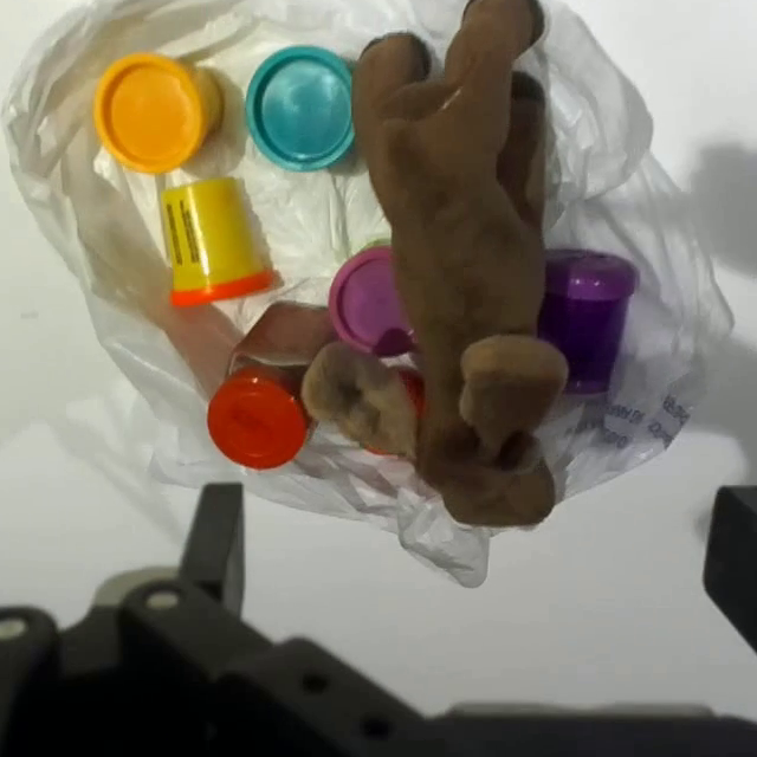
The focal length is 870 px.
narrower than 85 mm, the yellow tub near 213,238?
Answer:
Yes
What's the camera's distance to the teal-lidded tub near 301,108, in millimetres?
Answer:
373
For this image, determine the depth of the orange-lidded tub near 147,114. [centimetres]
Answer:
38.7
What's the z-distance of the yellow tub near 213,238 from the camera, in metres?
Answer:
0.414
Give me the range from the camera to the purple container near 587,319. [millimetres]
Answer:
396
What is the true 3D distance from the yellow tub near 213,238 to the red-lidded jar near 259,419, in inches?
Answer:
3.9
